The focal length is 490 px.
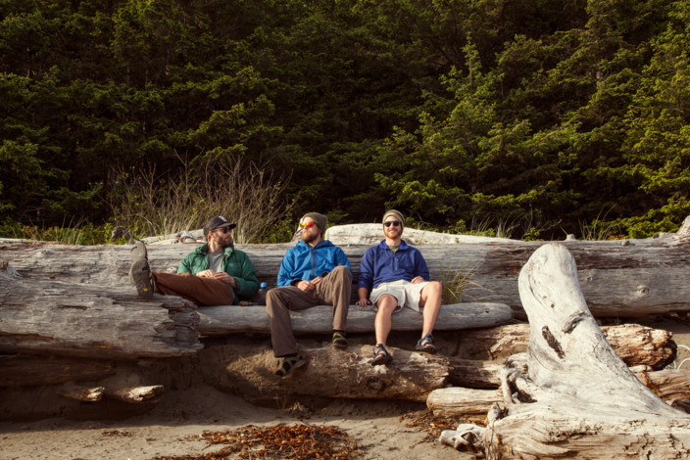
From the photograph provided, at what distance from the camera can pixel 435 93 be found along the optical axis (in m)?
15.1

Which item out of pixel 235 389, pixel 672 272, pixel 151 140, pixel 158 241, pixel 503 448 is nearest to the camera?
pixel 503 448

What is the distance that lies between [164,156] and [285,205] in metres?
3.26

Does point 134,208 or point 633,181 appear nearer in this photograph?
point 134,208

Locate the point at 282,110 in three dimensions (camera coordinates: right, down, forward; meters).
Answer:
(-1.88, -3.62, 14.69)

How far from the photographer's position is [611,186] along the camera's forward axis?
1347 centimetres

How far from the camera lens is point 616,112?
1310 cm

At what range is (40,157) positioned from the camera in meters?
10.8

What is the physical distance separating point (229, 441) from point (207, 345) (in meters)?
1.38

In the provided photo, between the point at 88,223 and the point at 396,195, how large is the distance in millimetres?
7791

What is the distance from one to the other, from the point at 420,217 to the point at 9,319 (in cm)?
1061

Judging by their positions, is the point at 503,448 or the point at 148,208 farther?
the point at 148,208

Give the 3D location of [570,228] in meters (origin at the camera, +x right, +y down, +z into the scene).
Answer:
(6.38, -0.04, 13.77)

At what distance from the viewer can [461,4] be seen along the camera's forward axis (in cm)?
1420

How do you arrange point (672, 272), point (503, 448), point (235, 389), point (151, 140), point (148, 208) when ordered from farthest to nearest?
point (151, 140)
point (148, 208)
point (672, 272)
point (235, 389)
point (503, 448)

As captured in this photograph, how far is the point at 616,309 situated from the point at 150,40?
1158 cm

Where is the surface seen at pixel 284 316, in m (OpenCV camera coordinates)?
(-0.53, 0.76, 4.30)

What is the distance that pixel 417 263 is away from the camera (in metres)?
5.06

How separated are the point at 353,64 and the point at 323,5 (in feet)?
8.75

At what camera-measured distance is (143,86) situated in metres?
12.7

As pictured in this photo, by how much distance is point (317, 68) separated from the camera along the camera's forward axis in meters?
15.1

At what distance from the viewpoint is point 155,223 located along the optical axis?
8570mm
